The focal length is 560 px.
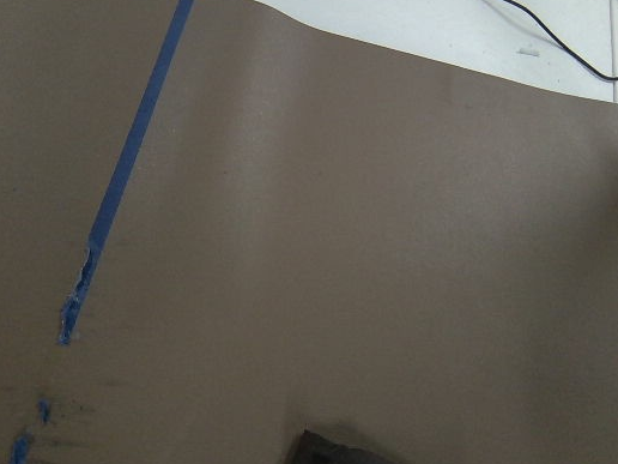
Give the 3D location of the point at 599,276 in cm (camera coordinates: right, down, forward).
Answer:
(19.2, 2.9, 37.2)

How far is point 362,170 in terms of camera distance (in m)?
0.37

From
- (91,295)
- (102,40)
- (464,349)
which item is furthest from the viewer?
(102,40)

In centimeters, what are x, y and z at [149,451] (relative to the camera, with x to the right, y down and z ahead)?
(-8.3, 11.4, 29.0)

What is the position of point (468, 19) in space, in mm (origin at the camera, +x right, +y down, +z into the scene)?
(163, -217, 569)

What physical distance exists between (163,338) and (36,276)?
0.08 m

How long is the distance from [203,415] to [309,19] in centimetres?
38.5

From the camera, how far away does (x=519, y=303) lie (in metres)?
0.35

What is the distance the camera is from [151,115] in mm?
361

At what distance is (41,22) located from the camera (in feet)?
1.22

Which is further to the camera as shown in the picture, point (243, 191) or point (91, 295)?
point (243, 191)

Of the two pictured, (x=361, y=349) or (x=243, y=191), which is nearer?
(x=361, y=349)

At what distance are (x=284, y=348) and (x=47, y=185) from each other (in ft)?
0.57

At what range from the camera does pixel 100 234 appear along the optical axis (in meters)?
0.33

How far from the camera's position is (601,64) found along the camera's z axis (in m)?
0.58

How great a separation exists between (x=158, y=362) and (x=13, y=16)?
0.26 metres

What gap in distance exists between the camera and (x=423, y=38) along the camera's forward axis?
0.55 m

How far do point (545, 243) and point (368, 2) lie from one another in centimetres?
31.2

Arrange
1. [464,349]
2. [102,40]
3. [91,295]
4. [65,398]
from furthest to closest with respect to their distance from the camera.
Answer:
[102,40], [464,349], [91,295], [65,398]

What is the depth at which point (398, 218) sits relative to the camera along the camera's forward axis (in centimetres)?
36.3

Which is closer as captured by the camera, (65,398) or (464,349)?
(65,398)

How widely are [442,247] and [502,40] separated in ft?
1.02

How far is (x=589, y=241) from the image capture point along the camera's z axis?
1.249ft
